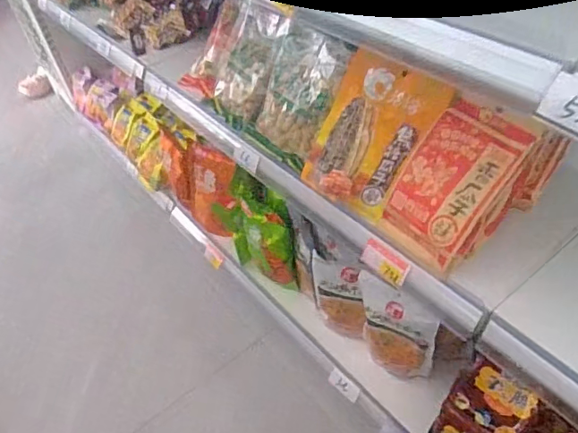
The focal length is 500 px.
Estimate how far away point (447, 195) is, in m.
0.63
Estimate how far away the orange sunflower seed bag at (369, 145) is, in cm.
72.0
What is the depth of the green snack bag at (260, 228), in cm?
108.8
